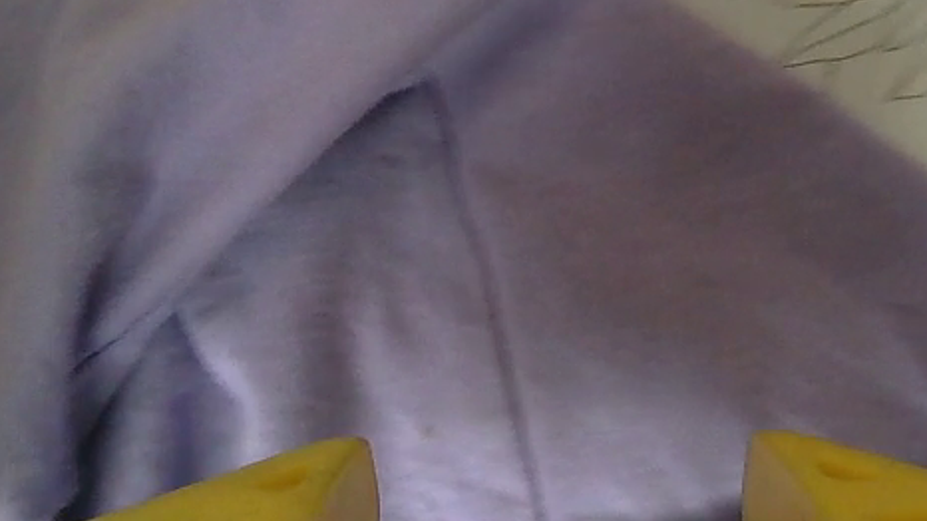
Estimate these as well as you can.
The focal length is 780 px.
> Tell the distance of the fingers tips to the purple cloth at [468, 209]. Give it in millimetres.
That's about 45 mm.
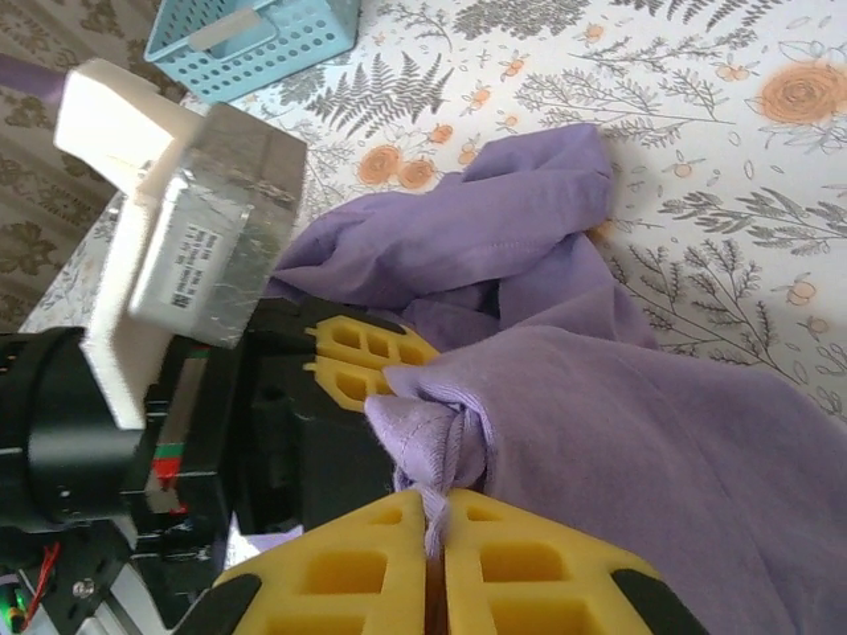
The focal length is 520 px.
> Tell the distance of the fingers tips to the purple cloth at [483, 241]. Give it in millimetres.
That's about 218 mm.
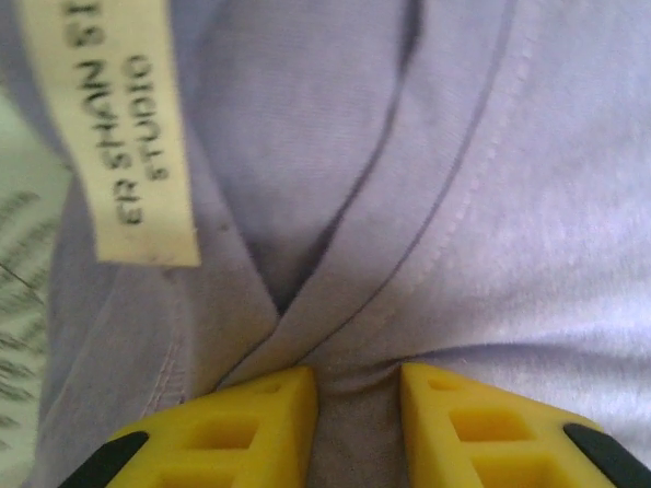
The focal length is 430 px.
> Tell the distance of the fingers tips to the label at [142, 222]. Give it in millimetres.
That's about 55 mm.
